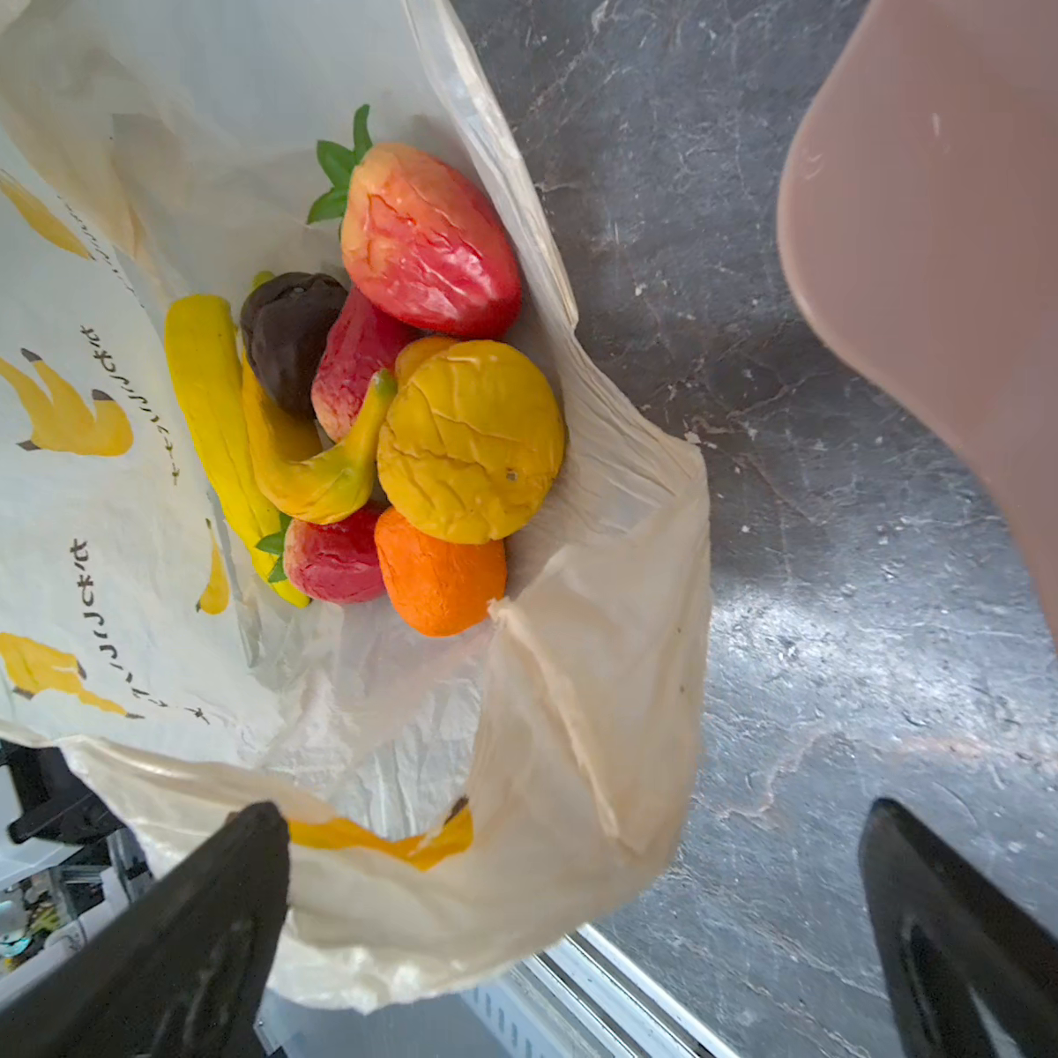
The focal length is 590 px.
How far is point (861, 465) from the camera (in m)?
0.162
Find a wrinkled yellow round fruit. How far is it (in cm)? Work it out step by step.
Pixel: (474, 428)
Endpoints: (427, 534), (518, 351)
Size in the image = sqrt((518 - 427)^2 + (534 - 351)^2) = 204 px
Real size ≈ 6.6 cm
Depth = focal length * real size / size in the image = 590 * 6.6 / 204 = 19.1 cm
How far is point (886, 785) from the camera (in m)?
0.172
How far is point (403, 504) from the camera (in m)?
0.204
